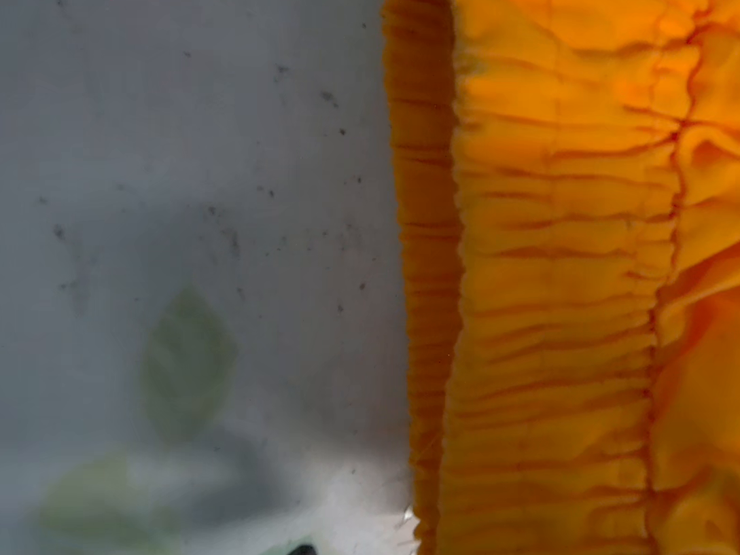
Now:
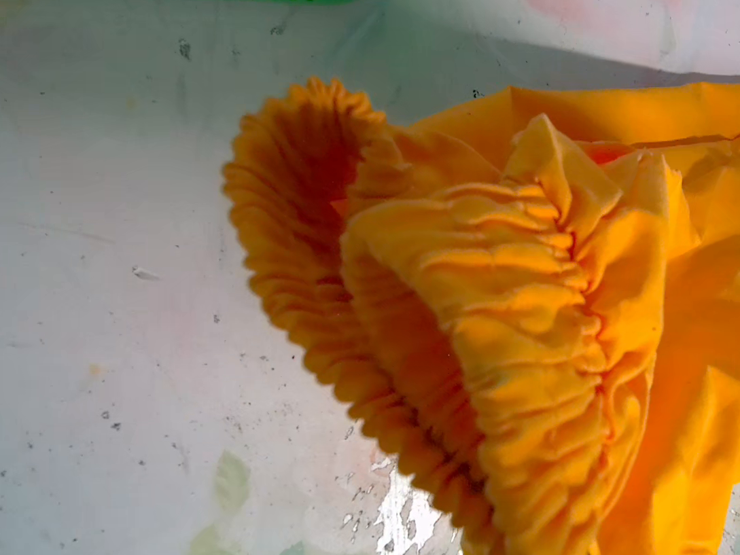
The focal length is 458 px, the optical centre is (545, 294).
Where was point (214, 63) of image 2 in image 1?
out of view
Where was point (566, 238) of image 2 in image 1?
moved
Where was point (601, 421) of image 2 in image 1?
moved
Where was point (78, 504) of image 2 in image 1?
out of view
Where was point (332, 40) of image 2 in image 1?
out of view
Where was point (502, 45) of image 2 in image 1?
out of view
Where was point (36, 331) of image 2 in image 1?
out of view
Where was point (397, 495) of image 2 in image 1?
hidden
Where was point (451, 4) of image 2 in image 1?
out of view
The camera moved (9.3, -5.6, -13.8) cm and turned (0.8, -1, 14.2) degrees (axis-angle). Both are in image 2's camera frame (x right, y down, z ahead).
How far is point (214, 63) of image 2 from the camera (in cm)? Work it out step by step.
Same point in image 1: out of view, so can't triangulate
Depth by eye ~ 22.2 cm
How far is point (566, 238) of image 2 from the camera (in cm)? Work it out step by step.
Same point in image 1: it moved, so can't triangulate
Depth by eye ~ 9.1 cm
